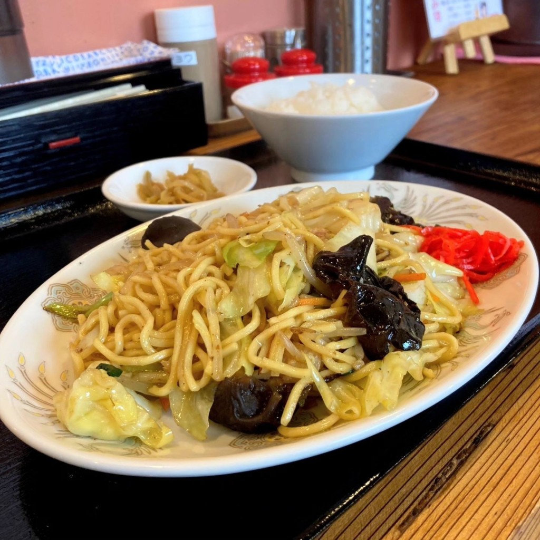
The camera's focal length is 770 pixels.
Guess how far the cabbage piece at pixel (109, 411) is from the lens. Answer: 35.9cm.
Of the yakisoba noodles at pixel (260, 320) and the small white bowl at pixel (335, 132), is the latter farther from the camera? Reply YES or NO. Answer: YES.
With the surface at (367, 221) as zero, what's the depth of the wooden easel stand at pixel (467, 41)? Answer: 49.3cm.
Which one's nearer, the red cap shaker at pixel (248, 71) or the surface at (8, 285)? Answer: The surface at (8, 285).
